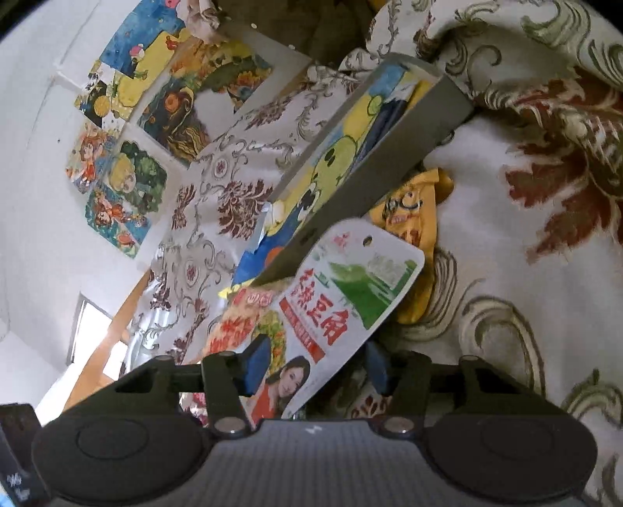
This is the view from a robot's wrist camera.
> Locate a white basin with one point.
Can't see any white basin.
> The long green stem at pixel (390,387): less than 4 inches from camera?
Long green stem not found.
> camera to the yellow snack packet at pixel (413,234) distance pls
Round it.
6 inches.
